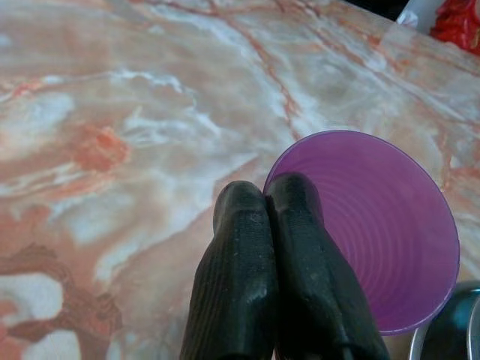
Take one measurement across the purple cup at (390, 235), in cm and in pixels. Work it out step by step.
Real size ≈ 7.9 cm
Edges: (309, 136), (445, 303)
Apparent size = √((445 − 309)² + (303 − 136)²) = 215 px
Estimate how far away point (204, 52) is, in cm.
34.5
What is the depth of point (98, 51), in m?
0.285
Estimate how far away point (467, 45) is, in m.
1.041
